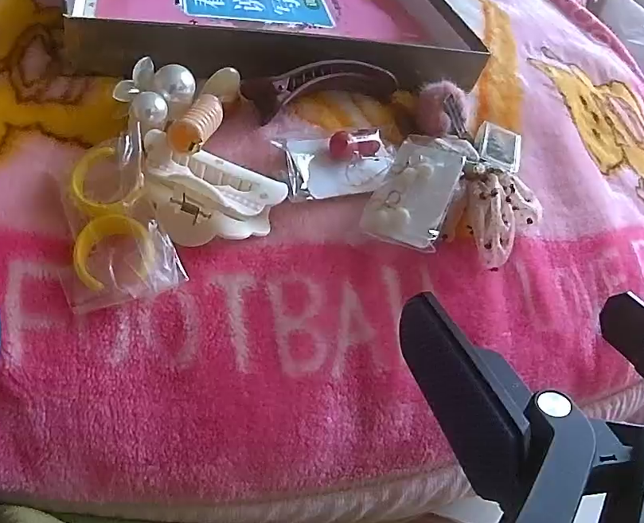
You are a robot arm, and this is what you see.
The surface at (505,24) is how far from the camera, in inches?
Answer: 19.6 inches.
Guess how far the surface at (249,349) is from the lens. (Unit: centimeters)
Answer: 21.6 centimeters.
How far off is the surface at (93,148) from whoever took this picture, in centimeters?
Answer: 23.3 centimeters.
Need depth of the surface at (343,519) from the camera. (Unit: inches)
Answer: 9.5 inches.
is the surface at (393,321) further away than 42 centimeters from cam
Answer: No.
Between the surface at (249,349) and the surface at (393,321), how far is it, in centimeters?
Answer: 7.6 centimeters.
